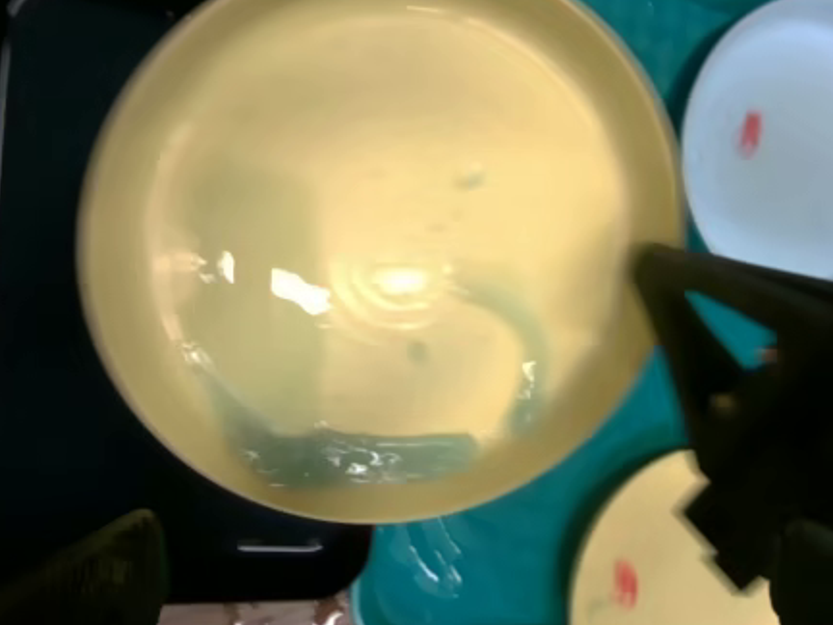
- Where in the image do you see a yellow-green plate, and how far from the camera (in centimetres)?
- (373, 245), 21.1 cm
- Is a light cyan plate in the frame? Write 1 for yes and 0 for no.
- 1
